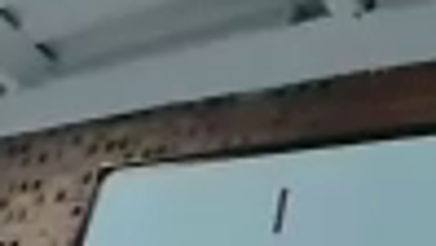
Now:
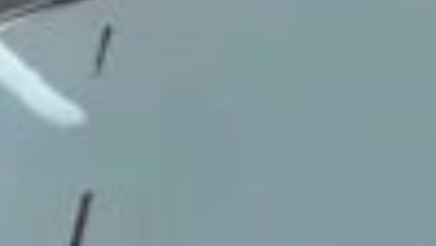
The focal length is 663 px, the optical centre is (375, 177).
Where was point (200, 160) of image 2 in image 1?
out of view
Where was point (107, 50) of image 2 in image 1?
[286, 211]
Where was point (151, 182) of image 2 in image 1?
out of view
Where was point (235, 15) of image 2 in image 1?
[396, 203]
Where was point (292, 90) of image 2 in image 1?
out of view
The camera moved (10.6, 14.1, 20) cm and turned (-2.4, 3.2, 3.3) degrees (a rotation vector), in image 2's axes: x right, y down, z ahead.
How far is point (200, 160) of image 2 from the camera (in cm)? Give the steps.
In image 1: out of view, so can't triangulate
Depth ≈ 50.6 cm
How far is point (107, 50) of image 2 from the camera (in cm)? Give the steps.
In image 1: (286, 211)
Lens distortion: too large to triangulate
Depth ≈ 62.0 cm
